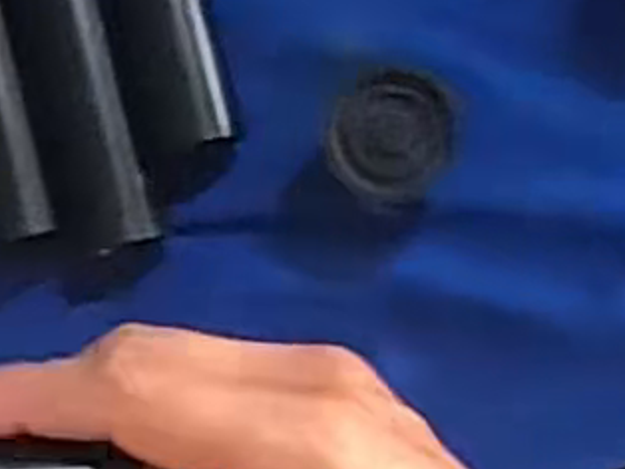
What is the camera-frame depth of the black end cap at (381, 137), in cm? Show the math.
Opposite edges: (389, 66), (389, 207)
Real span across the line of sight: about 3.7 cm
Apparent span = 207 - 66 = 141 px
Focal length: about 1290 px
Depth = focal length * real span / apparent span = 1290 * 3.7 / 141 = 33.9 cm
